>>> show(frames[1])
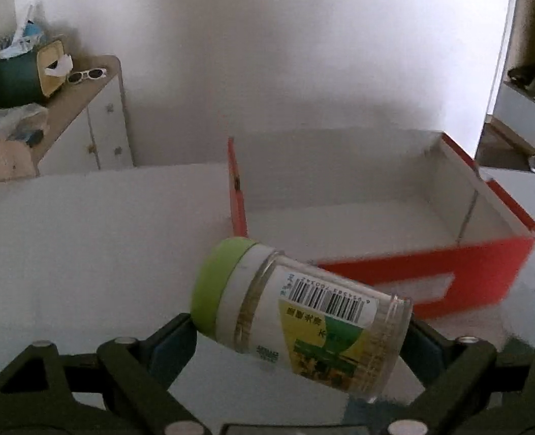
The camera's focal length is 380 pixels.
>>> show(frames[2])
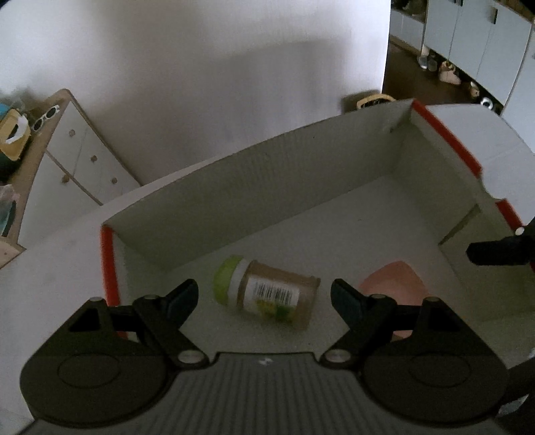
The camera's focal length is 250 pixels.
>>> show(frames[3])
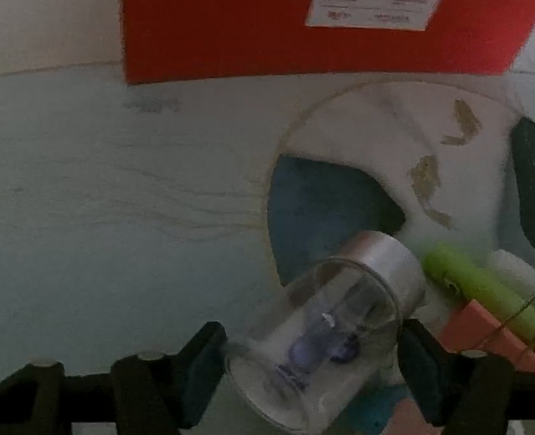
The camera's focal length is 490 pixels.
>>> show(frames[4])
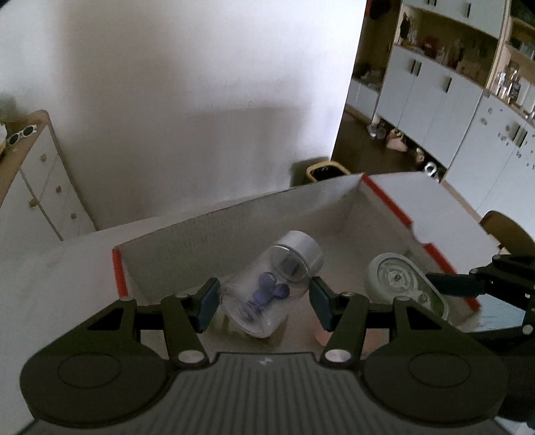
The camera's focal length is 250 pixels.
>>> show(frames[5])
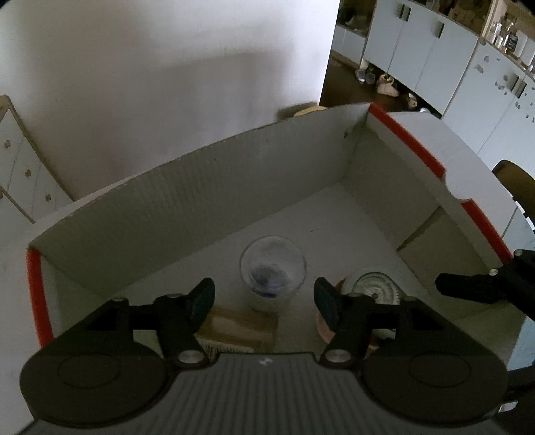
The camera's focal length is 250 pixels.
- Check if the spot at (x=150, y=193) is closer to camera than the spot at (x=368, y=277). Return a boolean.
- True
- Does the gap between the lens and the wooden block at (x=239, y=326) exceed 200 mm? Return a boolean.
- False
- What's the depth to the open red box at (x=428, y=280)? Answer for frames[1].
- 290 mm.
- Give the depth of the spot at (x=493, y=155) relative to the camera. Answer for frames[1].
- 2263 mm.
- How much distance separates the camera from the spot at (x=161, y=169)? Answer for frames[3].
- 227 mm.
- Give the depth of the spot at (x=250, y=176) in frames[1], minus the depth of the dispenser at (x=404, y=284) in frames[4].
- 282 mm.
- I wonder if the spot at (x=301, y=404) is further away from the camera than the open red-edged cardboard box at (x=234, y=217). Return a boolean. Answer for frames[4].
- False
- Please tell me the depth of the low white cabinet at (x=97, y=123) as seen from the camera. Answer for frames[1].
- 861 mm.
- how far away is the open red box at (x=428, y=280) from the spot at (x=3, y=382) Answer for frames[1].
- 297 mm.
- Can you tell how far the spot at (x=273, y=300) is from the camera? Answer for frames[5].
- 138 mm.
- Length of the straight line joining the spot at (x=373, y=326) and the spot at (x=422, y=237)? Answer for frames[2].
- 195 mm.
